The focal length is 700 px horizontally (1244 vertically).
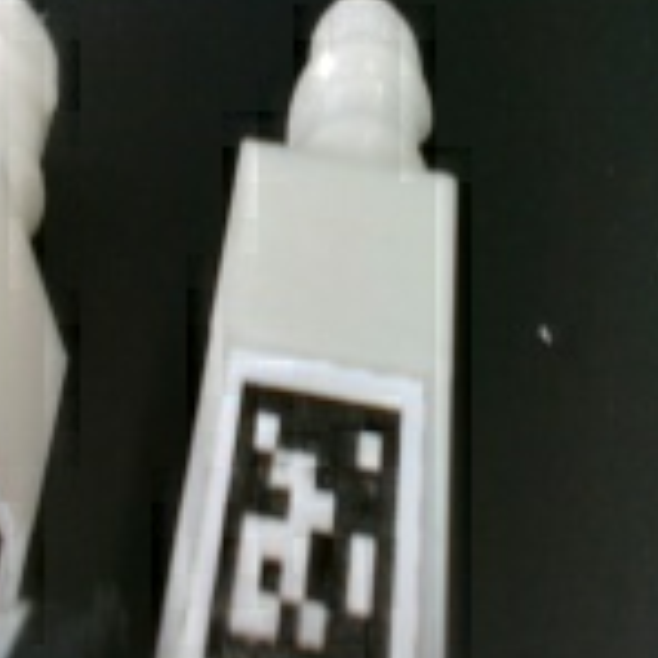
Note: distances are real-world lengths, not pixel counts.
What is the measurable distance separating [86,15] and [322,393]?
93 millimetres

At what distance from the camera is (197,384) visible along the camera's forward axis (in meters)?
0.121

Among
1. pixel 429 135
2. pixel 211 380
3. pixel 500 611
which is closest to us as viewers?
pixel 211 380

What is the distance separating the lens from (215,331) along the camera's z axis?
0.088 m

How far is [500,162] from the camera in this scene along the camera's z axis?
13.6cm

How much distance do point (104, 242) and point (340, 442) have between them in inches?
2.64

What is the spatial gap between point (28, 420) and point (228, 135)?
4.9 centimetres

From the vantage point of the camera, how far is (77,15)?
151 mm

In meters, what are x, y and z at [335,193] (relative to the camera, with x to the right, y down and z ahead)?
(0.001, -0.010, 0.094)

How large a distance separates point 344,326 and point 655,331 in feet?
0.220

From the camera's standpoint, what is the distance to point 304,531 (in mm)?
79

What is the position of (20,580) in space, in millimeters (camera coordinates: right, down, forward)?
(-46, 21, 110)

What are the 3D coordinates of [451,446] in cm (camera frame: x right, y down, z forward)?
(2.0, 1.1, 11.7)

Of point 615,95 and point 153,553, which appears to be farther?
point 615,95

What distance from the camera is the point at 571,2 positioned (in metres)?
0.151

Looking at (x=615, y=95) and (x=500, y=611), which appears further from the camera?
(x=615, y=95)

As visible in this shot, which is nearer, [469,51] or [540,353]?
[540,353]

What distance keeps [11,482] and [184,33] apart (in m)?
0.066

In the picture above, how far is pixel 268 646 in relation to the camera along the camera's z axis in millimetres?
75

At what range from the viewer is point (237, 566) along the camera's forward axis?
3.05 inches

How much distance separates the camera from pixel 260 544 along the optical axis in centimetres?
7.8

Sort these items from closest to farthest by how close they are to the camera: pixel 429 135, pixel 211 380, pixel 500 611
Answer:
pixel 211 380 < pixel 500 611 < pixel 429 135
